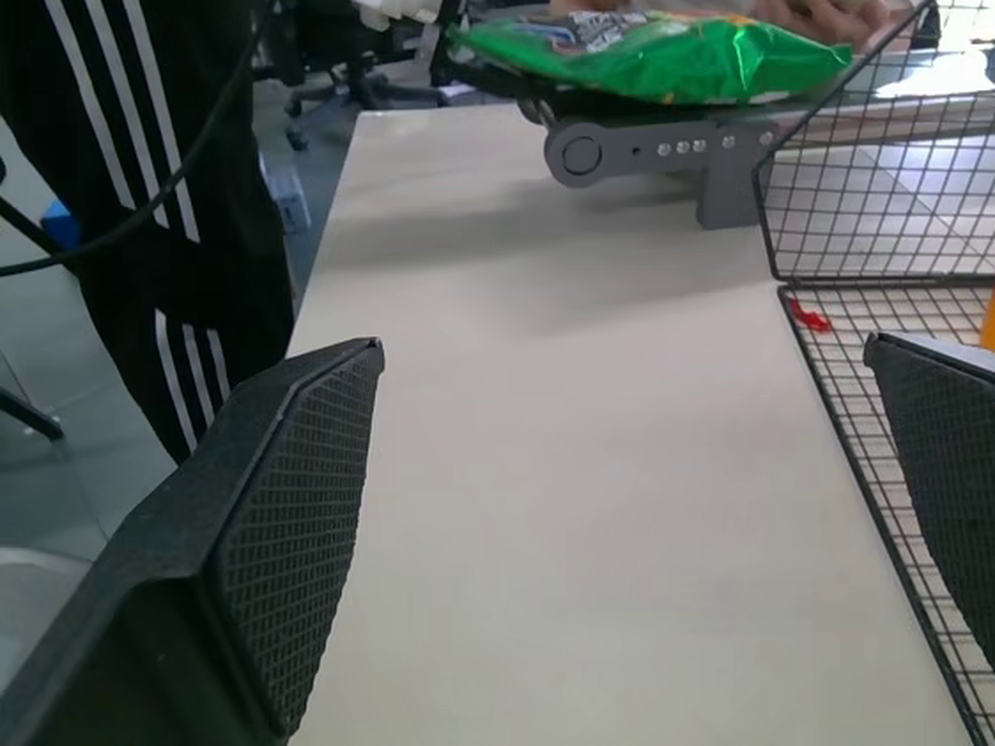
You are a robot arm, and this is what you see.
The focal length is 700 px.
Tell me the actual length of the shiny green crisp bag at 678,59. Use a full sentence. Answer: The length of the shiny green crisp bag at 678,59 is about 20.3 centimeters.
What's the distance from my viewpoint to the shiny green crisp bag at 678,59? Use a full sentence. Answer: Relative to the camera, the shiny green crisp bag at 678,59 sits at a depth of 35.4 centimeters.
